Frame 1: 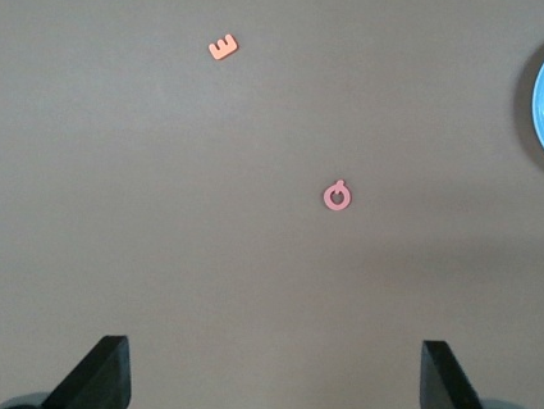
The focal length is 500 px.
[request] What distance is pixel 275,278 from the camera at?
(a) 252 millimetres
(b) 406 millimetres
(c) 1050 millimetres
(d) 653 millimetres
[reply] d
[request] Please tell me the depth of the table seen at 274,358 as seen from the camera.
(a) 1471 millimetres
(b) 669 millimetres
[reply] b
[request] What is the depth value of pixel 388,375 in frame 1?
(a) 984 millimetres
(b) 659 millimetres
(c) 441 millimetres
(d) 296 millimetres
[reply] b
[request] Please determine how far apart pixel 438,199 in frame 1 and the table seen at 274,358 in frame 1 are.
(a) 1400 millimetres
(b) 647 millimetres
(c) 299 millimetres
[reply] c
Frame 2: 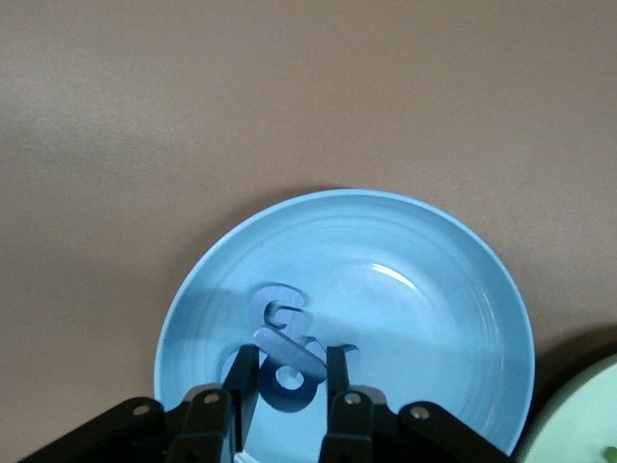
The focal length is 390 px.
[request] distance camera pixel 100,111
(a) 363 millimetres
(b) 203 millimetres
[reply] b
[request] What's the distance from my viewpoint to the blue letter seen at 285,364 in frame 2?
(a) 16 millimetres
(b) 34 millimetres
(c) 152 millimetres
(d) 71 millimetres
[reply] c
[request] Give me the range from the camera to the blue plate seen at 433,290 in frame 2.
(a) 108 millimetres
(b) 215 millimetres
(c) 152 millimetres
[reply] b
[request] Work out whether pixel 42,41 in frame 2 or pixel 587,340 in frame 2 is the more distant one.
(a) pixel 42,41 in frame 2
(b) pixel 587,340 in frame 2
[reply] b
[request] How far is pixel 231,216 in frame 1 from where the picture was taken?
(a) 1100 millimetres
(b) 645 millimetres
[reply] b
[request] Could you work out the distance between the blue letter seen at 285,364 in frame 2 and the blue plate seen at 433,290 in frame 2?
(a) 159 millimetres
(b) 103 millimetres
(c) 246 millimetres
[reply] b
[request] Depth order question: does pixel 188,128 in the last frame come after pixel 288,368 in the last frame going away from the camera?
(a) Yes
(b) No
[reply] a
